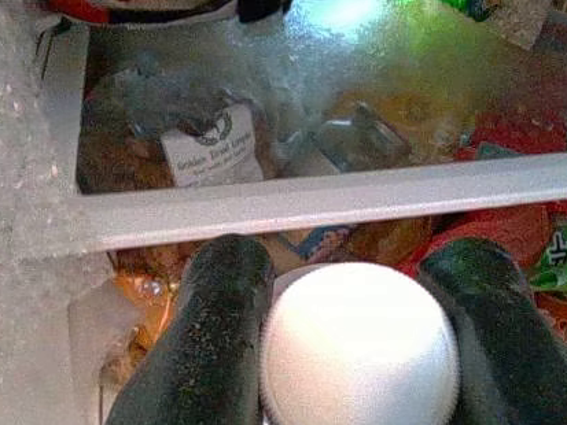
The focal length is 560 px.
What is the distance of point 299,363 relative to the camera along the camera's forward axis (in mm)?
76

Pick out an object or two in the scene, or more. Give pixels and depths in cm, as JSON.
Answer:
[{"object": "white-lidded jar", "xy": [357, 384], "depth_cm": 7.4}]

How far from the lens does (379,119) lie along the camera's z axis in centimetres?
43.0

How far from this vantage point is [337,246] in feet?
1.428

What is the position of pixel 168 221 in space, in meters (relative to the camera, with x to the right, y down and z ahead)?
(-0.056, 0.005, 0.274)

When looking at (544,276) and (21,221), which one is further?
(544,276)

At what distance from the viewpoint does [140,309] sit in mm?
385

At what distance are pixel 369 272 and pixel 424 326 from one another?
0.011 m

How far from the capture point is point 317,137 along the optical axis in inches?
16.59

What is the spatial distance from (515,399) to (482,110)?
413 mm

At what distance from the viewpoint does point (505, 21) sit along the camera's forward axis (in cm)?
44.1

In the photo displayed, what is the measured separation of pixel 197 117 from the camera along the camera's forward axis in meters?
0.366

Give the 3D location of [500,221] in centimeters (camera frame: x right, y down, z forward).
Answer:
(15.8, 0.7, 40.2)

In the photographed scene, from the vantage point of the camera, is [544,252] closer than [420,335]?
No

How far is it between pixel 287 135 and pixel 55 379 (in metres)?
0.227

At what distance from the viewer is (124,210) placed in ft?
0.894

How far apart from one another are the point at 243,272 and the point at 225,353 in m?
0.020

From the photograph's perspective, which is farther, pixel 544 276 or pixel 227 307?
pixel 544 276
